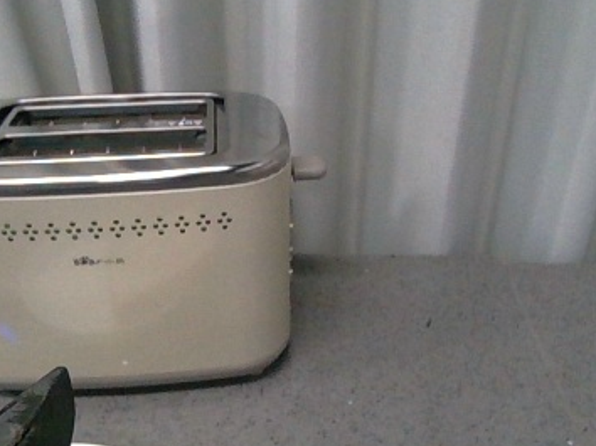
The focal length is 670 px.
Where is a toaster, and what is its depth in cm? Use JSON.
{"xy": [105, 234], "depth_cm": 42.3}
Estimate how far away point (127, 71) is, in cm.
62.1
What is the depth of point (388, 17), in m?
0.592
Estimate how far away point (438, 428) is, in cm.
47.1
